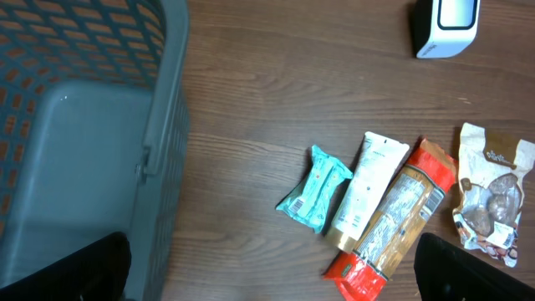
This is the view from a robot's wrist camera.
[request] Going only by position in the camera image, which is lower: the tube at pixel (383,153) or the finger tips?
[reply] the finger tips
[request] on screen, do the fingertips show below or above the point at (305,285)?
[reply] above
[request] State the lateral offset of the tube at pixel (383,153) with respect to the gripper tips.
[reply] right 19.6cm
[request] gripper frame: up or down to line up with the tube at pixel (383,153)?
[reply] down
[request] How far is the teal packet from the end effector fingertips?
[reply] 35.3cm
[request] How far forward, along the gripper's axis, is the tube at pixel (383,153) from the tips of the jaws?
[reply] 34.5cm
